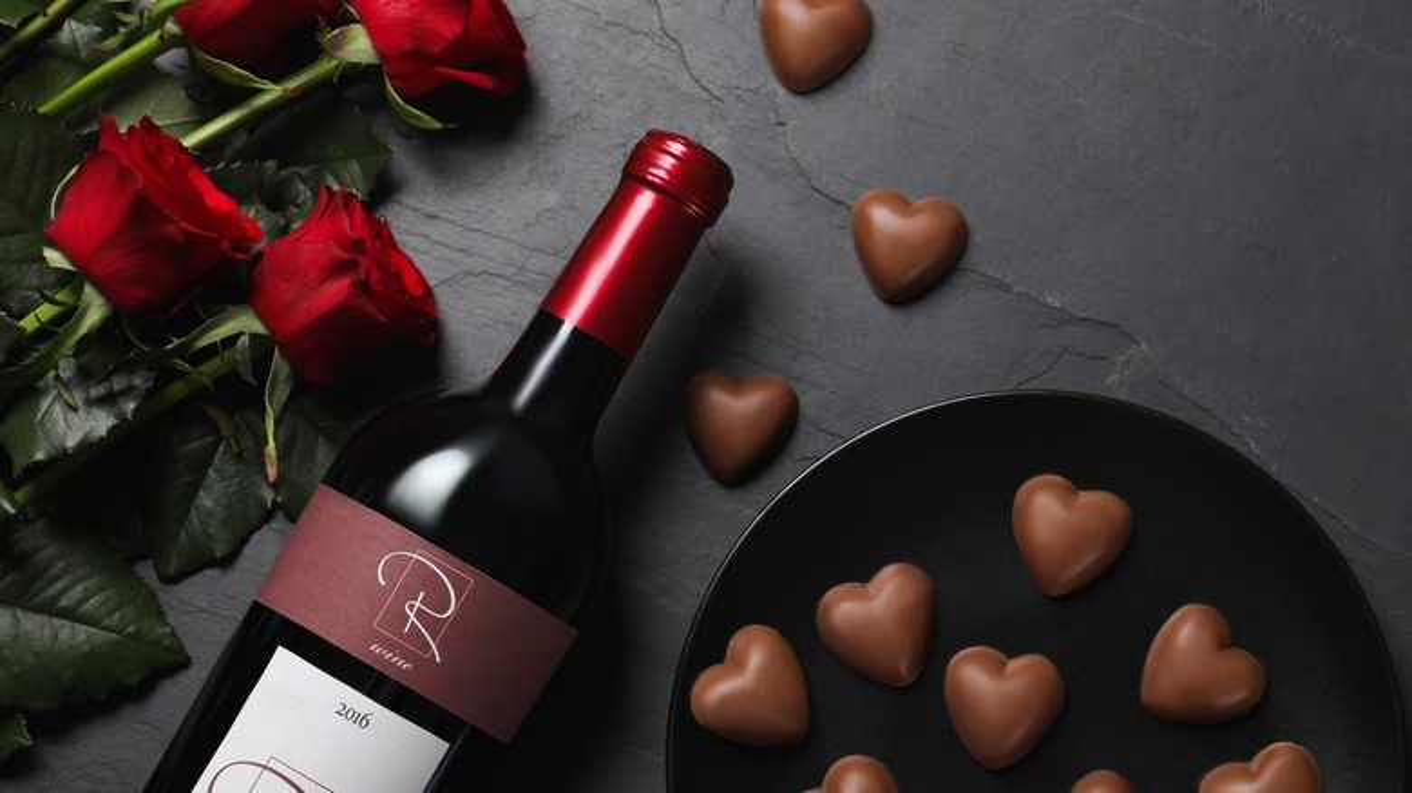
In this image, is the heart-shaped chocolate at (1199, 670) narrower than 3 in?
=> yes
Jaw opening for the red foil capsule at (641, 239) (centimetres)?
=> The width across the red foil capsule at (641, 239) works out to 2.5 cm.
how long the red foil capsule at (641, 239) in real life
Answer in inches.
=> The physical length of the red foil capsule at (641, 239) comes to roughly 2.2 in.
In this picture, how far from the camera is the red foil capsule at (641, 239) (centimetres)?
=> The range from the camera to the red foil capsule at (641, 239) is 50.3 cm.
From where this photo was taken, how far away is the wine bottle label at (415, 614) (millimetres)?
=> The wine bottle label at (415, 614) has a depth from the camera of 509 mm.
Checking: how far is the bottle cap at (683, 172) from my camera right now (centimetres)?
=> Looking through the camera, the bottle cap at (683, 172) is about 50.8 cm away.
